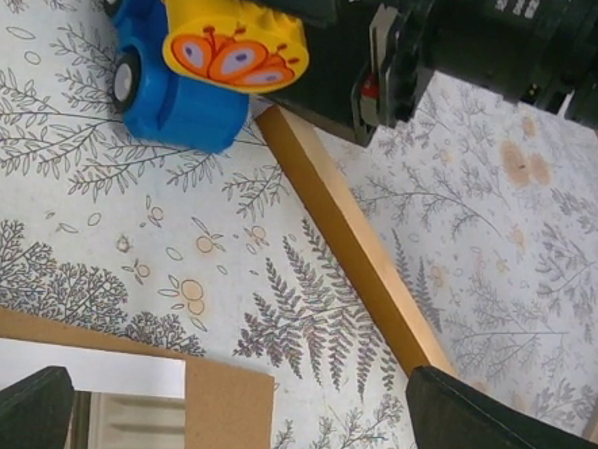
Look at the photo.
(1) how far forward must the claw go to be level with the wooden moulding at (317, 179)
I need it in centimetres.
Solution: 15.9
(2) How far should the hand move laterally to line up with the wooden moulding at (317, 179)? I need it in centimetres.
Solution: 3.6 to the right
